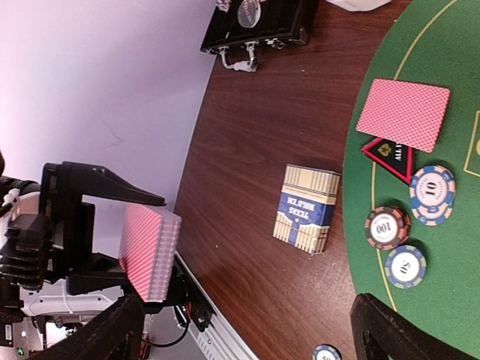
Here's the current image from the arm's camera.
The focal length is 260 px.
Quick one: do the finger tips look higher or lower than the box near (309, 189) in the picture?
lower
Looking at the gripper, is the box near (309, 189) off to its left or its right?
right
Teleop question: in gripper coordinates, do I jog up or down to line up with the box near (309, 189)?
down
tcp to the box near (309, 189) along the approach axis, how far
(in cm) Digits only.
18.4
